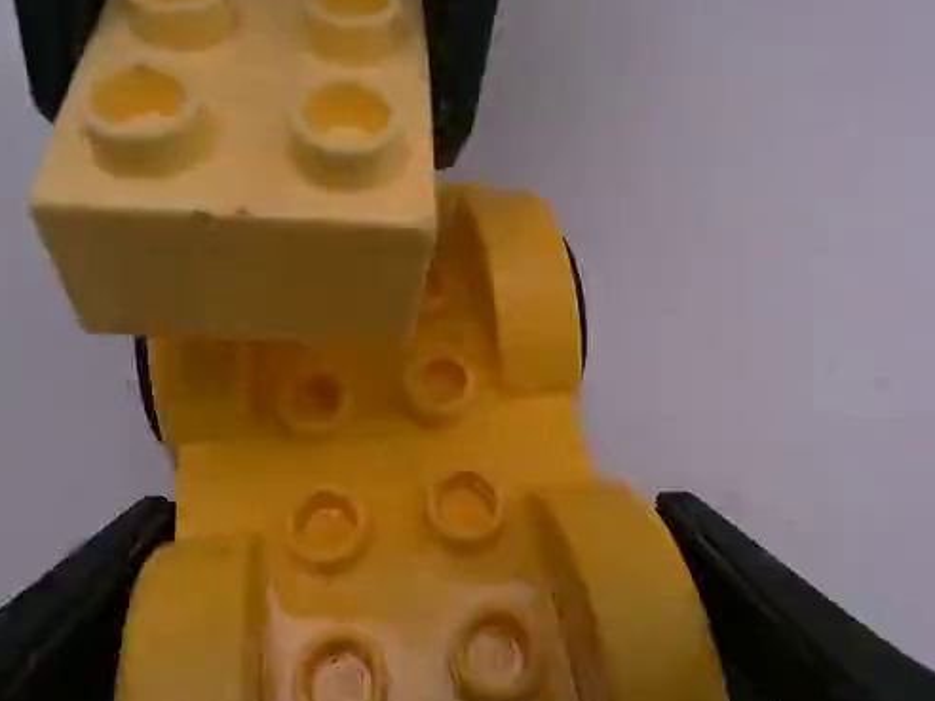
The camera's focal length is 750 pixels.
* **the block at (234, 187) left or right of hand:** Left
